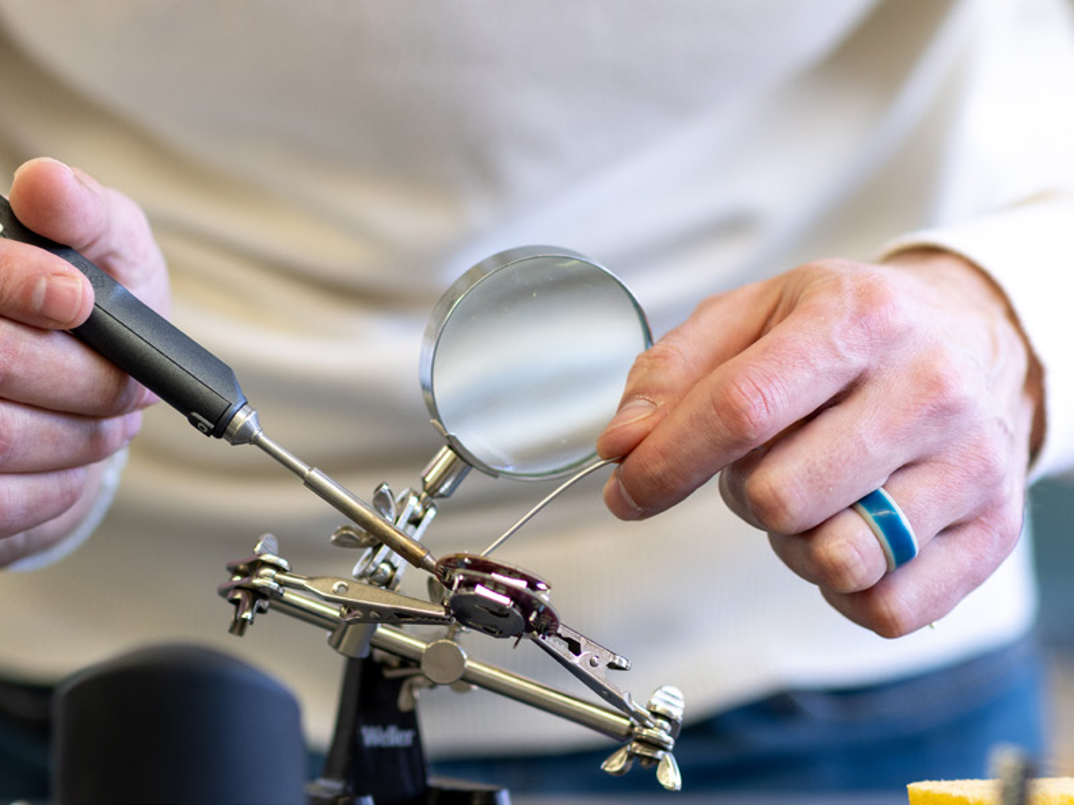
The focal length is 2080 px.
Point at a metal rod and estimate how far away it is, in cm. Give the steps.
Pixel: (472, 670)
Opposite edges: (273, 598), (632, 732)
Span in pixels = √((632 − 273)² + (732 − 598)²) = 383 px
Real span ≈ 9.5 cm
Distance from the camera = focal length × real span ÷ span in pixels = 2080 × 9.5 ÷ 383 = 51.6 cm
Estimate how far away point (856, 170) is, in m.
0.758
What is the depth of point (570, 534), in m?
0.756
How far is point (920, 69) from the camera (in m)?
0.744
